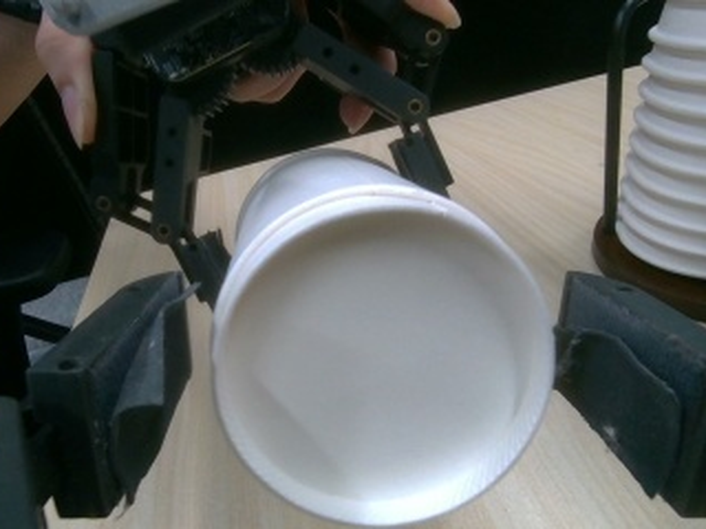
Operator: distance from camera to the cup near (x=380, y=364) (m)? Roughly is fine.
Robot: Maybe 0.09 metres.
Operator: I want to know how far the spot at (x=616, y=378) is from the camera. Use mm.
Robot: I'd estimate 80 millimetres.
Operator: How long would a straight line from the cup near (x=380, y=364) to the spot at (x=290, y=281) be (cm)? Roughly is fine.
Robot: About 2 centimetres, straight-line.
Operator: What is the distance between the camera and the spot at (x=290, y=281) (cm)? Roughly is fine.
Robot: Approximately 8 centimetres.
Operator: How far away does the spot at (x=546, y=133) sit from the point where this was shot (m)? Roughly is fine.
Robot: The depth is 0.42 metres.
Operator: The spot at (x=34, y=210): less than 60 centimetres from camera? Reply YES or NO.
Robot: YES
